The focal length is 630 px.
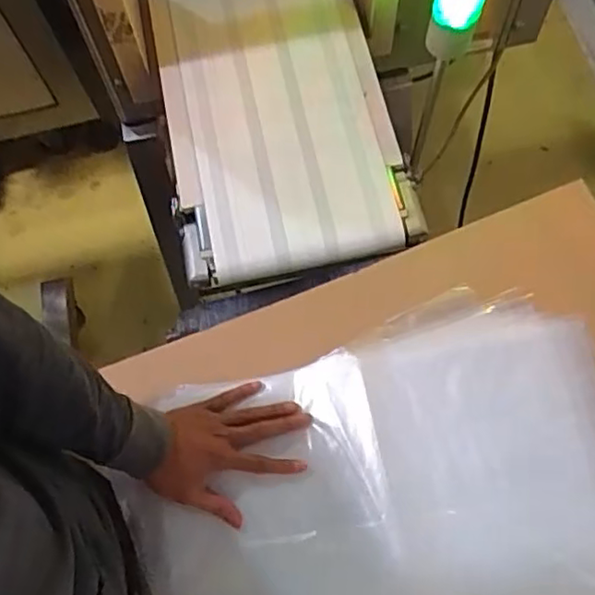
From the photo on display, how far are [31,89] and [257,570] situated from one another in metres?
1.24

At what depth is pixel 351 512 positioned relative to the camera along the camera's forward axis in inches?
23.82

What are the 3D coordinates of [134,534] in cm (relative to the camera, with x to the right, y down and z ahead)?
(-16.3, 23.7, 60.3)

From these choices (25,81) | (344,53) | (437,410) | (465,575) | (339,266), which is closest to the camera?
(465,575)

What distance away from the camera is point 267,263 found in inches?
29.33

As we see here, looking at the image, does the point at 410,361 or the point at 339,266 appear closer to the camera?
the point at 410,361

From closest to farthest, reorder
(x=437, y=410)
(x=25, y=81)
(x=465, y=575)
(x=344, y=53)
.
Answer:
(x=465, y=575) → (x=437, y=410) → (x=344, y=53) → (x=25, y=81)

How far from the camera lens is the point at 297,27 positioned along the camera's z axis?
0.90 m

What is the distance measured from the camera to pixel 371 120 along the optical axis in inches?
31.97

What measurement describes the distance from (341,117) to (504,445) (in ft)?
1.49

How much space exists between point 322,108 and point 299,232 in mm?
190

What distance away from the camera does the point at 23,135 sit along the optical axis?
1.57 meters

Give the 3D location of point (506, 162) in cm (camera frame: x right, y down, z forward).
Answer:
(54.6, -34.7, 168.7)

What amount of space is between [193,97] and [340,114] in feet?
0.63

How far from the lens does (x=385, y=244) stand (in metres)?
0.75

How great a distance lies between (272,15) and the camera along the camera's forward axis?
0.93 meters

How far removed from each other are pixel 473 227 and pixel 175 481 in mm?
425

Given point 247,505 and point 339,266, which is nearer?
point 247,505

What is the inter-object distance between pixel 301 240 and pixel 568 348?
312 mm

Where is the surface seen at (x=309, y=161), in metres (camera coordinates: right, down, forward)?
(0.015, -0.169, 0.810)

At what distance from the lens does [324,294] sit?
77.7 centimetres

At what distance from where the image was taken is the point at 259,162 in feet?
2.62

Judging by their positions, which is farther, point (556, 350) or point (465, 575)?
point (556, 350)
